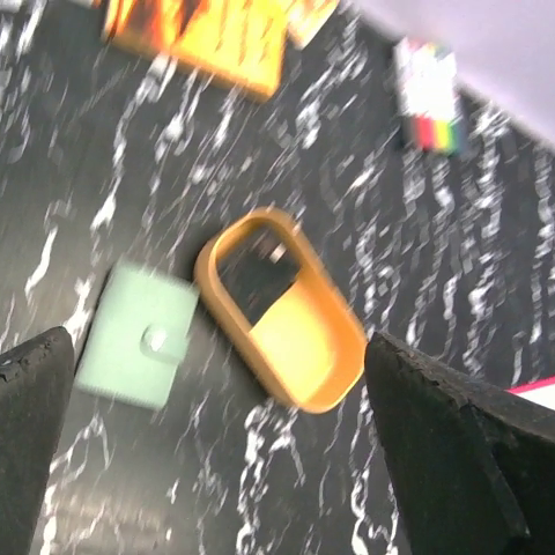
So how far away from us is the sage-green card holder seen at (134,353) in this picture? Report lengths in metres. The estimated depth of the sage-green card holder seen at (134,353) from the camera is 0.407 m.
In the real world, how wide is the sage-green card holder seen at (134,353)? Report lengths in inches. The real width of the sage-green card holder seen at (134,353) is roughly 3.2 in.
